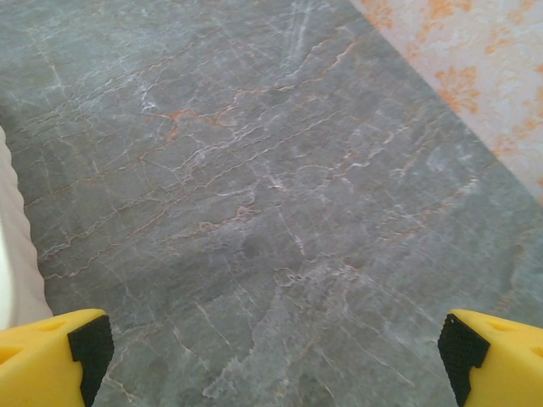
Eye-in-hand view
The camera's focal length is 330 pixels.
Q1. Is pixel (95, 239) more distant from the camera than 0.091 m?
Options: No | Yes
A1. Yes

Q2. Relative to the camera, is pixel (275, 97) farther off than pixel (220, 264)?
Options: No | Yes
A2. Yes

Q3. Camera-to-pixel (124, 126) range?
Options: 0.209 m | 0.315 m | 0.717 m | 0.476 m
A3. 0.209 m

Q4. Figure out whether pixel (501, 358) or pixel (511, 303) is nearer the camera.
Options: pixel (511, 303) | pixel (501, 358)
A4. pixel (501, 358)

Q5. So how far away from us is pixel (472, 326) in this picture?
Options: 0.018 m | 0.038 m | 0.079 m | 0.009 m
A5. 0.079 m

